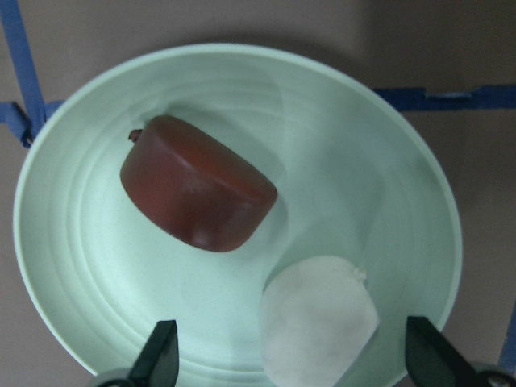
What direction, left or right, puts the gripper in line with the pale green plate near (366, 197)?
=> right
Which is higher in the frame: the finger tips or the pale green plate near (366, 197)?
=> the pale green plate near (366, 197)
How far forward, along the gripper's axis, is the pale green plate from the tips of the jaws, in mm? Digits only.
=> 15
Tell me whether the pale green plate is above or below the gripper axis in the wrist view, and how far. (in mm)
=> up: 55
